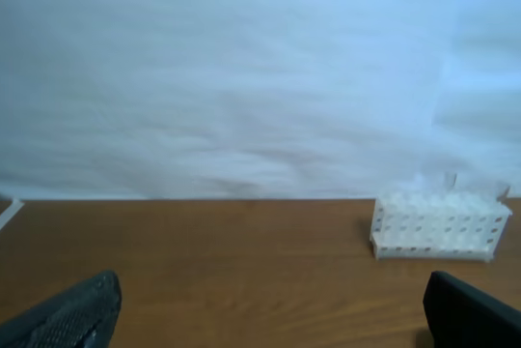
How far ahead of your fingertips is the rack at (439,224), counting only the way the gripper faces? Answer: 31.4 cm.
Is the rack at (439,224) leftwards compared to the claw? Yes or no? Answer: No.
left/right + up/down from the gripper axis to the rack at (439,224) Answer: Right: 24.0 cm; down: 19.4 cm.
